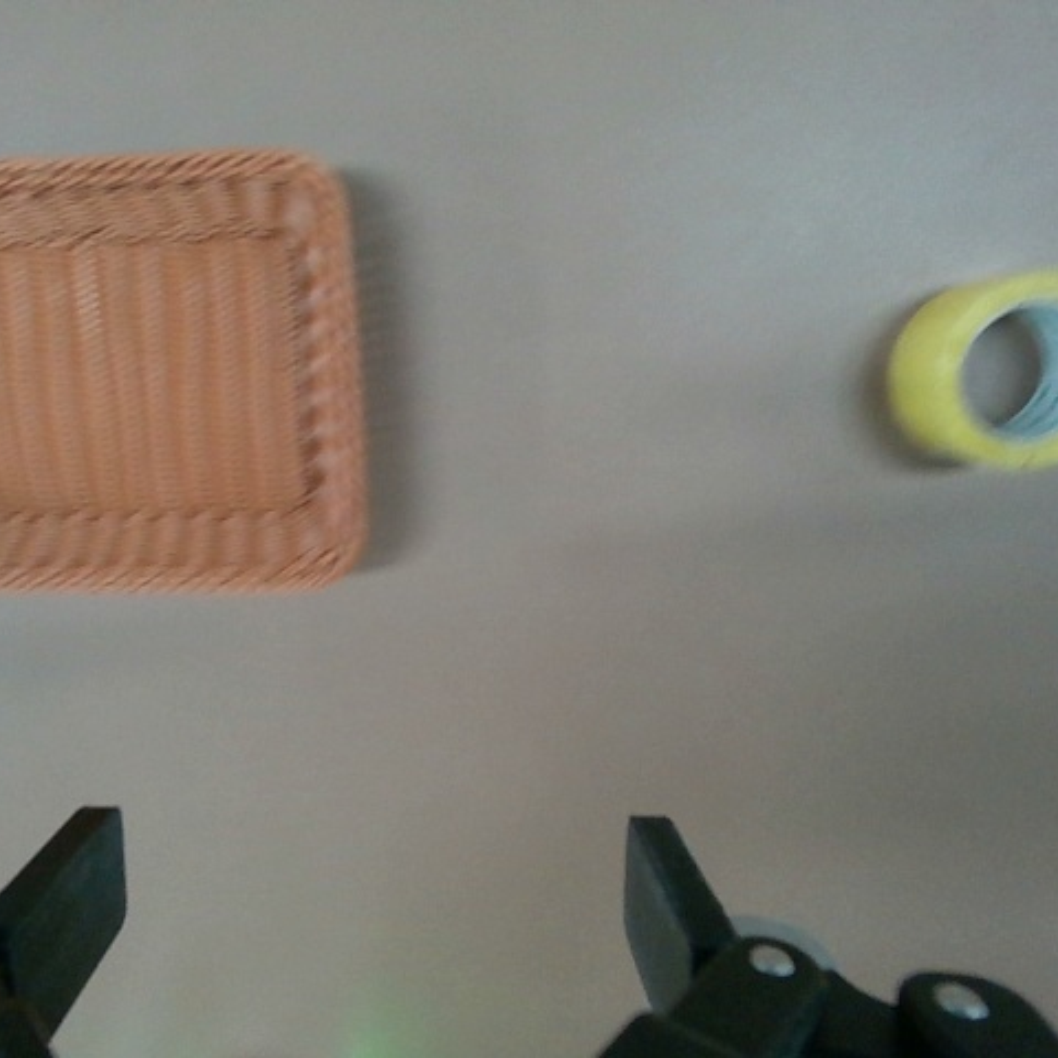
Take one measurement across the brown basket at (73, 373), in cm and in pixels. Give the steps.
Real size ≈ 24.3 cm
Opposite edges: (48, 161), (66, 586)
Size in pixels = √((66 - 48)² + (586 - 161)²) = 425 px
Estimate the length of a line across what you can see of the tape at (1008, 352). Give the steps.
Real size ≈ 10.8 cm
Opposite edges: (1008, 276), (1008, 468)
Size in pixels = 468 - 276 = 192 px
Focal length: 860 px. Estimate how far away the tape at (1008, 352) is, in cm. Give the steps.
Distance = focal length · real size / size in pixels = 860 · 10.8 / 192 = 48.4 cm
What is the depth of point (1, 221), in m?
0.50
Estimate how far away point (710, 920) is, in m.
0.12
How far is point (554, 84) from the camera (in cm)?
49.9
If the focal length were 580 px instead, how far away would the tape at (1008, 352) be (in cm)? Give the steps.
Distance = focal length · real size / size in pixels = 580 · 10.8 / 192 = 32.6 cm
